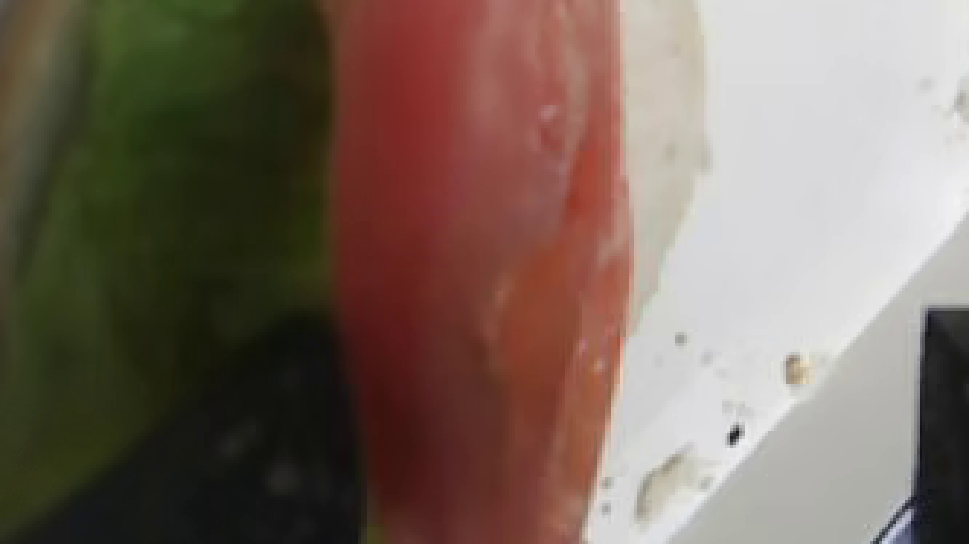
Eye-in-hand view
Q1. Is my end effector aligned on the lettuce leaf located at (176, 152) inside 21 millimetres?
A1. no

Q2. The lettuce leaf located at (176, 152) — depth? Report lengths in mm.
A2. ~130 millimetres

